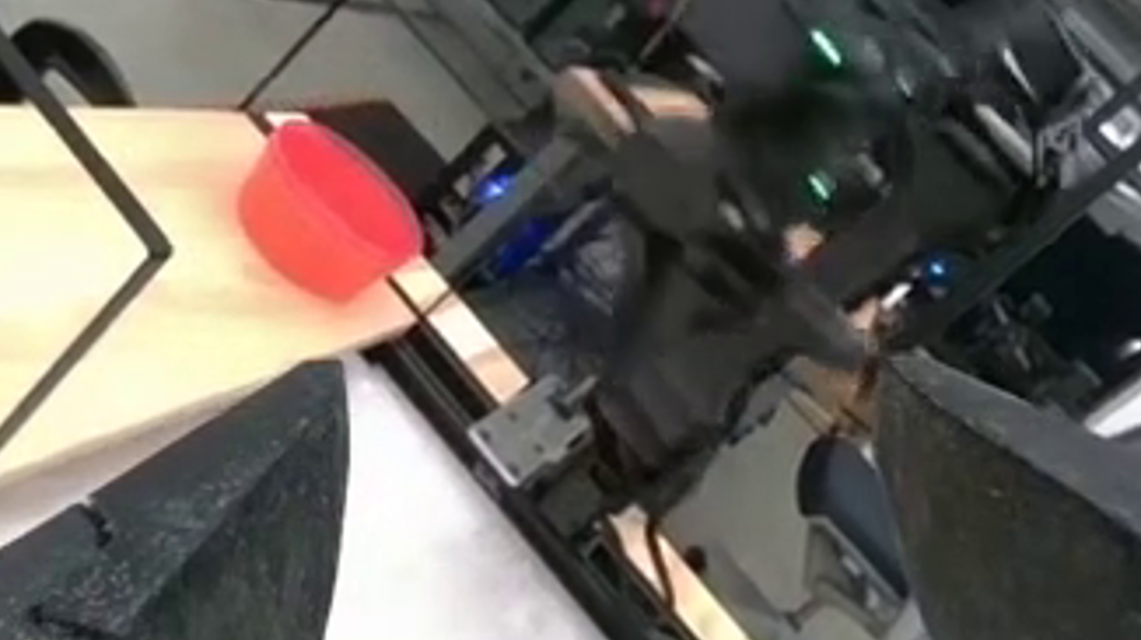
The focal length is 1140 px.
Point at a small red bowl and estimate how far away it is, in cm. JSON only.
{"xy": [327, 218], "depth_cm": 66.8}
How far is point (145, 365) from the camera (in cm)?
53.4
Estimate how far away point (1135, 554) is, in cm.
6.9
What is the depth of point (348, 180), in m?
0.73
